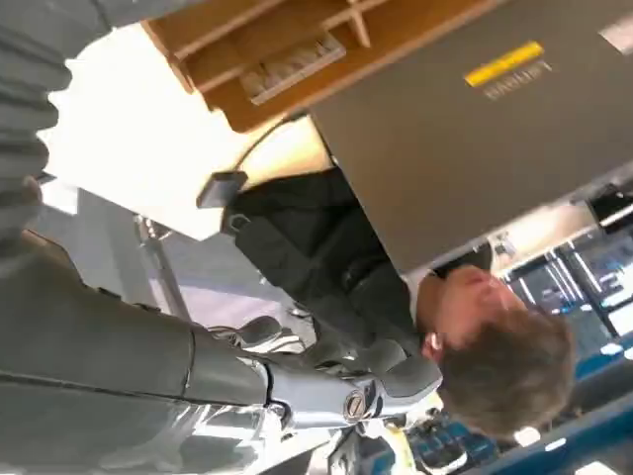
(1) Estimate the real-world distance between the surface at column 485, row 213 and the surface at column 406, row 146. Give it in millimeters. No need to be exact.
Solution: 97 millimeters
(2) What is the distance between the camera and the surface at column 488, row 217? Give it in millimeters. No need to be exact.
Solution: 341 millimeters
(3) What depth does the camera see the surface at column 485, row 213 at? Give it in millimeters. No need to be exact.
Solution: 343 millimeters
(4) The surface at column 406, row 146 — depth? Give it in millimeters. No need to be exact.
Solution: 392 millimeters
